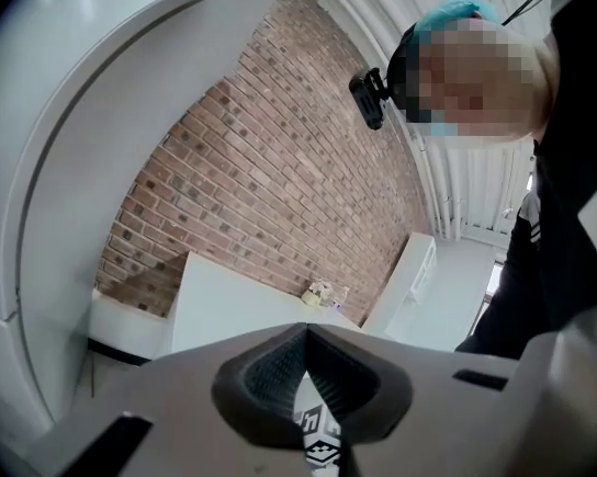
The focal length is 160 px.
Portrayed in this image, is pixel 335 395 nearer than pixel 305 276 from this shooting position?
Yes

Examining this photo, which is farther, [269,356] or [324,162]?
[324,162]

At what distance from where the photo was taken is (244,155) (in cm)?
63.1

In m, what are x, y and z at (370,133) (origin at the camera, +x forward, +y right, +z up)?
(0.976, 0.484, 0.730)

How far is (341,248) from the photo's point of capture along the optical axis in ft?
3.52

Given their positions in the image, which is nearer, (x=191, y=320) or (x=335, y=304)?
(x=191, y=320)

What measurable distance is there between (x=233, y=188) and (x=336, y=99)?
771mm

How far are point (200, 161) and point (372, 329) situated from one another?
5.743 feet

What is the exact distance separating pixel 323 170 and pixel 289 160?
0.21 m

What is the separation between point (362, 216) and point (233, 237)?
86.0cm

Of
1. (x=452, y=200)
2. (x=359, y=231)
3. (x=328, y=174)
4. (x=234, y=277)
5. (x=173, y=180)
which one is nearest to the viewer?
(x=173, y=180)

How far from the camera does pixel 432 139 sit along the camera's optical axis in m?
1.10

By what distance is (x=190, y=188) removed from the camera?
0.56m

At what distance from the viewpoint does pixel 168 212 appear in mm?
532

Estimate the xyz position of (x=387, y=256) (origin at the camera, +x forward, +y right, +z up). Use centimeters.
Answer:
(145.6, 85.7, -16.4)

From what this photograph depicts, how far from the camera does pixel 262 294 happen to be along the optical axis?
678mm

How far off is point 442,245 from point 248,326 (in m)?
2.88

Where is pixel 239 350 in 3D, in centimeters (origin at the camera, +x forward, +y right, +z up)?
(6.9, -2.9, -5.5)

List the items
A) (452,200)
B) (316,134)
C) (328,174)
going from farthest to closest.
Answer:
1. (452,200)
2. (328,174)
3. (316,134)

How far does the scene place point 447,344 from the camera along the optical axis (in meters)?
1.43

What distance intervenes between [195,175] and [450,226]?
281.9cm

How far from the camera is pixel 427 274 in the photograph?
153.5cm

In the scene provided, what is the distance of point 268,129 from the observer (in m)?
0.65
